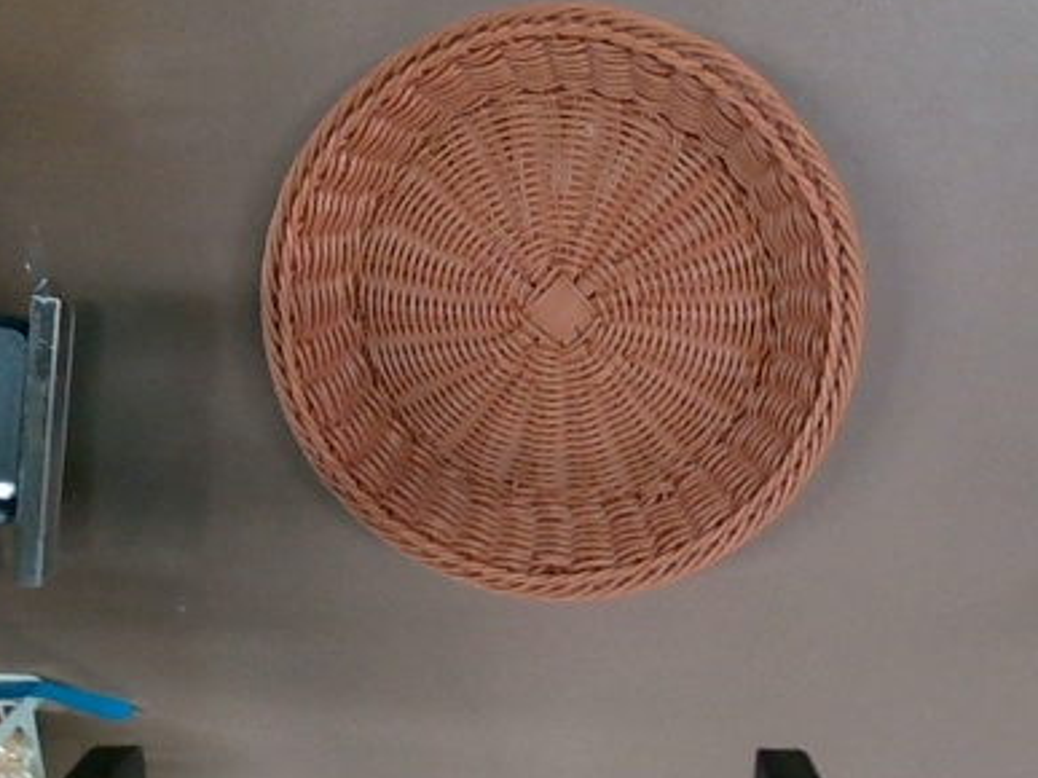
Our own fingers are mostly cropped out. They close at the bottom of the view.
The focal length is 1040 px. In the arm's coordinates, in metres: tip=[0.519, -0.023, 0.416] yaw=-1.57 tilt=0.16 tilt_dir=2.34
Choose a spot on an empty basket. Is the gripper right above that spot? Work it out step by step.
Empty basket: at (567, 299)
Where the gripper would land: (593, 326)
Error right in the picture ≈ -0.013 m
Error up in the picture ≈ 0.015 m
Picture right, in the arm's axes = (cos(yaw), sin(yaw)) = (cos(-1.57), sin(-1.57)) = (0.001, -1.000)
Picture up, in the arm's axes = (-sin(yaw), cos(yaw)) = (1.000, 0.001)
Move = error right × picture right + error up × picture up = -0.013 × (0.001, -1.000) + 0.015 × (1.000, 0.001) = (0.015, 0.013) m
Goal = tip + move = (0.519, -0.023) + (0.015, 0.013) = (0.534, -0.010) m
Distance to move = √(0.015² + 0.013²) = 0.01985 m
Lined up (within 0.02 m)? 0.01985 < 0.02, so yes
